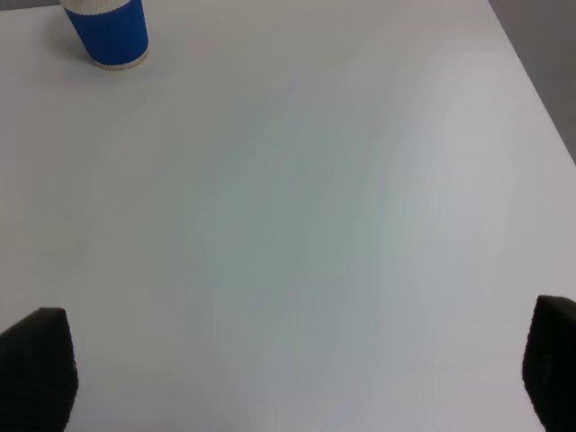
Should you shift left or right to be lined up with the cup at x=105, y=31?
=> Looks like left.
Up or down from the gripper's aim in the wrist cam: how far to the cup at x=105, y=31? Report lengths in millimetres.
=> Nudge it 44 mm up.
